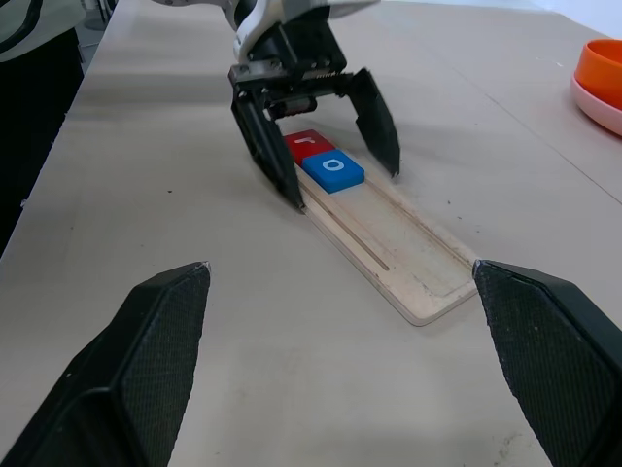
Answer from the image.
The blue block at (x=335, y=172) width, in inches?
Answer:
Measured across, the blue block at (x=335, y=172) comes to 1.3 in.
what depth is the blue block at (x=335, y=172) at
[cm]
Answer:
From where the picture was taken, the blue block at (x=335, y=172) is about 24.4 cm away.
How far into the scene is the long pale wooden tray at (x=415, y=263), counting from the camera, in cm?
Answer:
The camera sees the long pale wooden tray at (x=415, y=263) at a depth of 20.3 cm.
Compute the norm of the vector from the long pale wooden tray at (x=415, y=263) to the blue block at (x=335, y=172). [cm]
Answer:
Straight-line distance, the long pale wooden tray at (x=415, y=263) to the blue block at (x=335, y=172): 7.8 cm.
